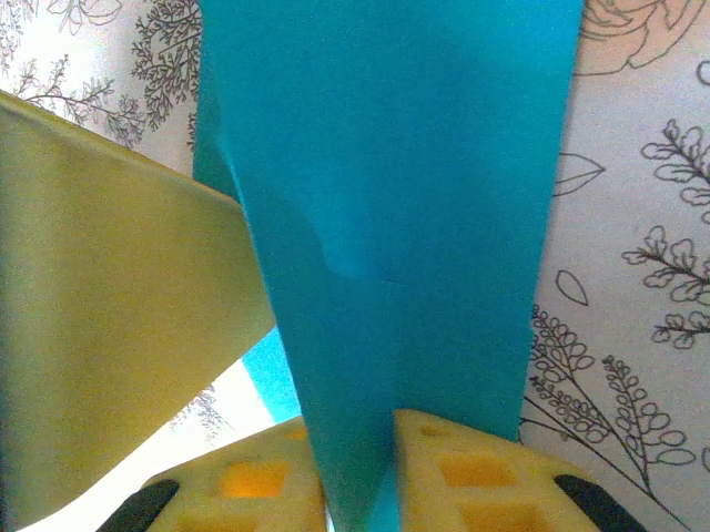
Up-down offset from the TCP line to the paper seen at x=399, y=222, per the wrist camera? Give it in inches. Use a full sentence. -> Relative to where the jaws point in the wrist view, the paper seen at x=399, y=222 is 1.7 inches up.
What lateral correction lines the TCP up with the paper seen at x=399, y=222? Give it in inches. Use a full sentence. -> Centering the tool tip on the paper seen at x=399, y=222 calls for a sideways translation of 0.3 inches right.
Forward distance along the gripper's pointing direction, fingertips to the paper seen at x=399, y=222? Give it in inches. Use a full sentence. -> The gripper's remaining advance to be level with the paper seen at x=399, y=222 is 0.5 inches.
